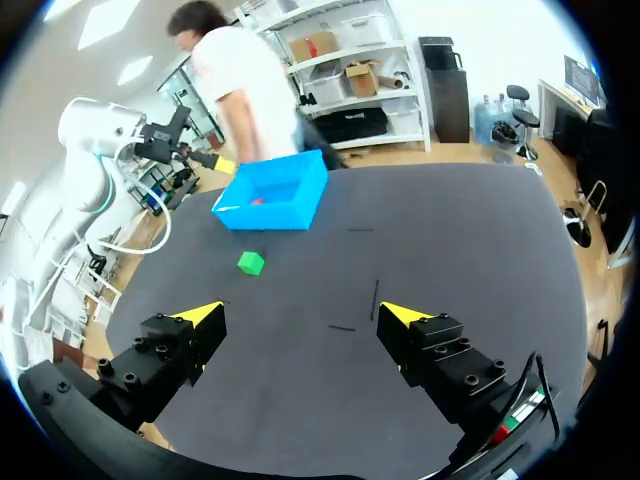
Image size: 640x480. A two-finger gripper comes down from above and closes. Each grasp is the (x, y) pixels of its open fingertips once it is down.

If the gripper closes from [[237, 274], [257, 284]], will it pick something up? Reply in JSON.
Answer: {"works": false, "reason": "slips"}

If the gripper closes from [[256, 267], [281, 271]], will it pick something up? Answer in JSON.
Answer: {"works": false, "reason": "finger_hits_object"}

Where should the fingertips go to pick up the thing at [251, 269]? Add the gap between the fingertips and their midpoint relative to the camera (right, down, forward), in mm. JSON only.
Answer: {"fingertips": [[247, 277], [263, 256]], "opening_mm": 49, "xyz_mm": [-96, 61, 371]}

